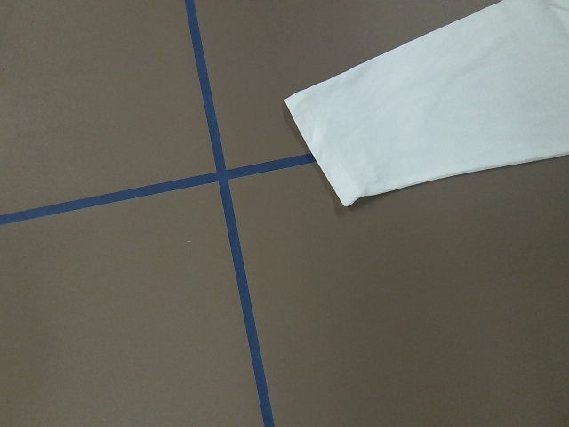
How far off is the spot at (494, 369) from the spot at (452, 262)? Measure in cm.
11.1 cm

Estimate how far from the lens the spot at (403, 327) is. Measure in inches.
The depth is 16.1 in.

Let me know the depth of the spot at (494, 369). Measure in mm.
The spot at (494, 369) sits about 404 mm away.

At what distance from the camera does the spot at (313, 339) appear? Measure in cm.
41.0 cm, roughly.

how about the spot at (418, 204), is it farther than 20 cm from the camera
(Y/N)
Y.

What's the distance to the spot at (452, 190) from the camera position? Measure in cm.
It's about 41.9 cm away.

